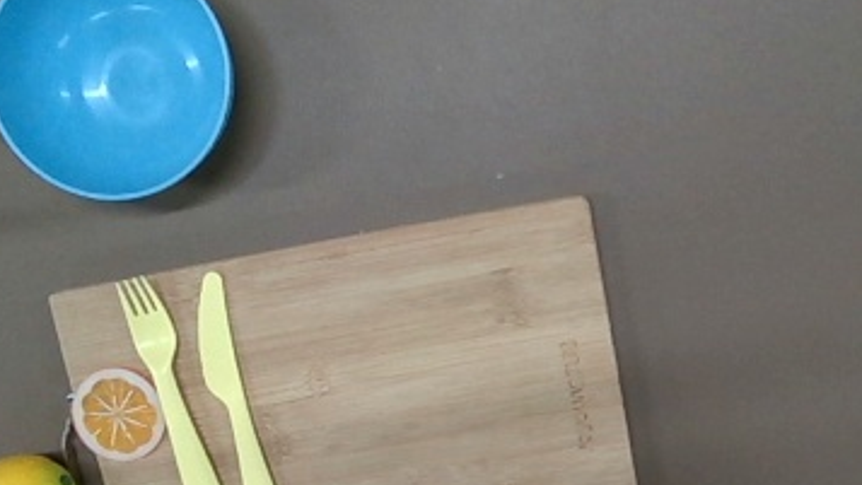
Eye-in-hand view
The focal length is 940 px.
In reality, the orange located at [114, 406] is 5.4 centimetres wide.
The Euclidean distance from the orange located at [114, 406] to the wooden cutting board located at [433, 367] measures 19.6 centimetres.
